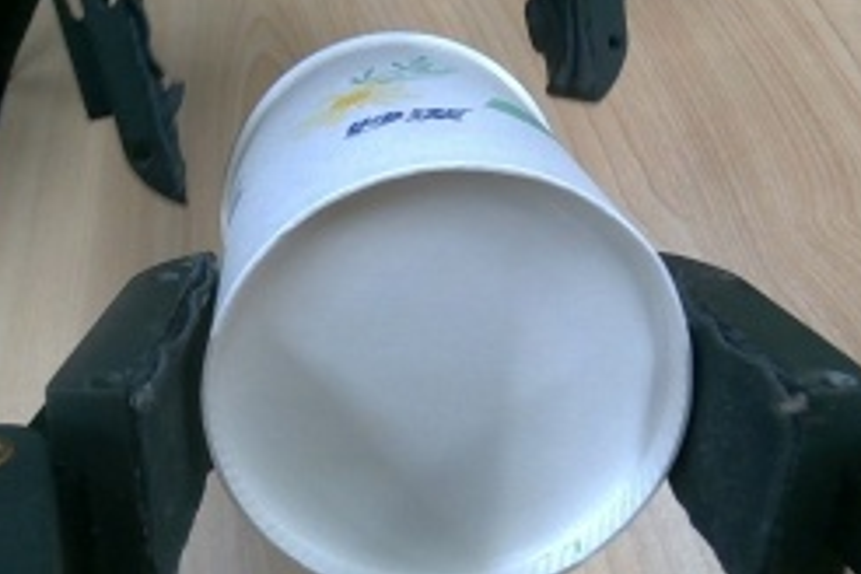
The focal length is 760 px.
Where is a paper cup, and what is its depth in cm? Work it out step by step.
Position in the image: (446, 372)
Opposite edges: (230, 481), (596, 188)
Apparent size = √((596 − 230)² + (481 − 188)²) = 469 px
True size ≈ 4.9 cm
Distance = focal length × true size / apparent size = 760 × 4.9 / 469 = 7.9 cm
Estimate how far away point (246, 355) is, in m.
0.080
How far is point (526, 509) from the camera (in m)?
0.085
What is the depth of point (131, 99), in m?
0.138
